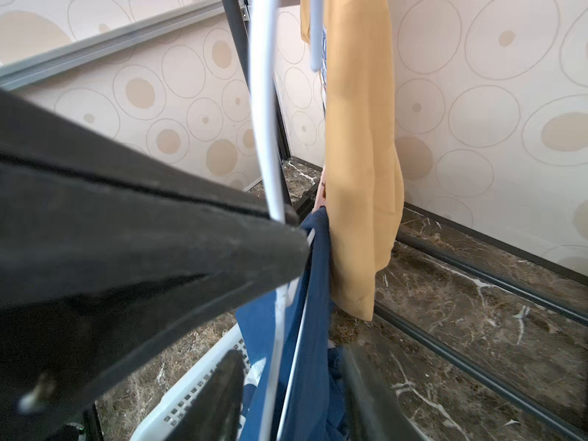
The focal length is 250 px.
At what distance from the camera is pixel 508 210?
0.48 m

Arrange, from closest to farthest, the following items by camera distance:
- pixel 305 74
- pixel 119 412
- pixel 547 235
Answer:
pixel 119 412 → pixel 547 235 → pixel 305 74

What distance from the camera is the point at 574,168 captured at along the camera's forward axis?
0.38 meters

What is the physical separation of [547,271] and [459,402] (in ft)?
0.93

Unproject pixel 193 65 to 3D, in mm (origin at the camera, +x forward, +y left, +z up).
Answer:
(591, 244, 348)

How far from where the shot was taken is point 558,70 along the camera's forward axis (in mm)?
333

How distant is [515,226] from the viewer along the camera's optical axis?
48.8 cm

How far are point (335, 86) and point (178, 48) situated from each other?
59.2 cm

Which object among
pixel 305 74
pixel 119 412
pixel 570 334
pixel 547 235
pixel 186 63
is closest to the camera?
pixel 570 334

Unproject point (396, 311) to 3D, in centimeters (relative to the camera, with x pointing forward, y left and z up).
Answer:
(44.6, -18.5, -15.3)

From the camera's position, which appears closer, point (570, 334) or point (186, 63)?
point (570, 334)

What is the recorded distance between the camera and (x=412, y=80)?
1.537 feet

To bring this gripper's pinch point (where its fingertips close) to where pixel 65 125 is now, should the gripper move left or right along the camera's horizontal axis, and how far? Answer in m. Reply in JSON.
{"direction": "left", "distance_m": 0.045}

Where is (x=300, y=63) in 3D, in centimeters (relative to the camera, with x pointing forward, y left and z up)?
(63.1, -1.5, 37.5)

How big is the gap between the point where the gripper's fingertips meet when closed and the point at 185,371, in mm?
457

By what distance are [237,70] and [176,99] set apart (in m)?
0.19

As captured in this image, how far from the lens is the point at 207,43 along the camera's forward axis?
0.60 metres

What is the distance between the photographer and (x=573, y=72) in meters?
0.32

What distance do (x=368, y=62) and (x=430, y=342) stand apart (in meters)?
0.39

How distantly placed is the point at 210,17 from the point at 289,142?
0.39 meters

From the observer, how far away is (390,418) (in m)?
0.06

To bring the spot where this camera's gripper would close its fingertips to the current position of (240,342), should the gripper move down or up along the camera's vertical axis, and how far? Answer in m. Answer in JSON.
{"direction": "down", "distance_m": 0.123}

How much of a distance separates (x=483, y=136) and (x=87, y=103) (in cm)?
75.4

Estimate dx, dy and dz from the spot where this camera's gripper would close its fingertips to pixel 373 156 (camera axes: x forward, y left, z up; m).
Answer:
(0.054, -0.048, 0.086)

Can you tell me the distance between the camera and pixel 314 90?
65.2 centimetres

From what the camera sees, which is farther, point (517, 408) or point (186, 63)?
point (186, 63)
